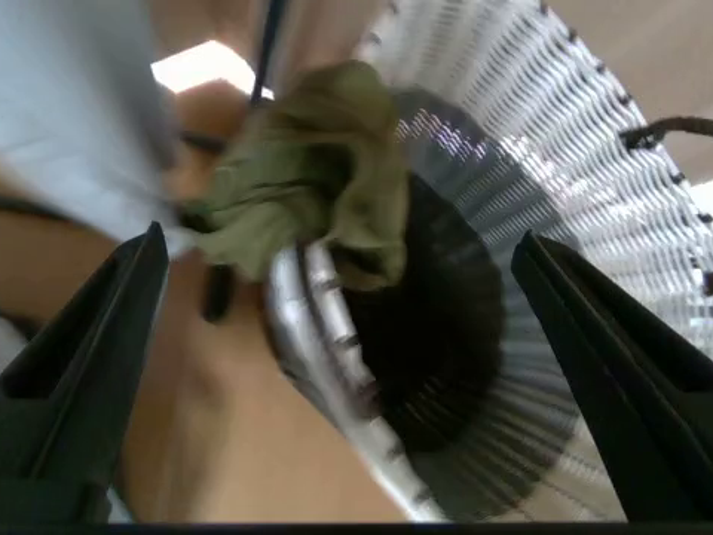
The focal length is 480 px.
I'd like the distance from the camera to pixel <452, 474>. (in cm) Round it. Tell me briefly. The estimated depth of pixel <452, 474> from the camera is 60 centimeters.
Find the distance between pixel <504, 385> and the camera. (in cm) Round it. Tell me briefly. The distance from the camera to pixel <504, 385> is 68 centimeters.
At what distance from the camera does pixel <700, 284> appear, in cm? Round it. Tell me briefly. Looking through the camera, pixel <700, 284> is about 46 centimeters away.
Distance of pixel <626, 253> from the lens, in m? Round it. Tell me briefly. In this image, the depth of pixel <626, 253> is roughly 0.52 meters.
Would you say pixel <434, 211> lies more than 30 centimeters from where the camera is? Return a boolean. True
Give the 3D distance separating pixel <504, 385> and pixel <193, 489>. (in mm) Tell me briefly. From pixel <504, 385> to pixel <193, 489> it is 479 millimeters.
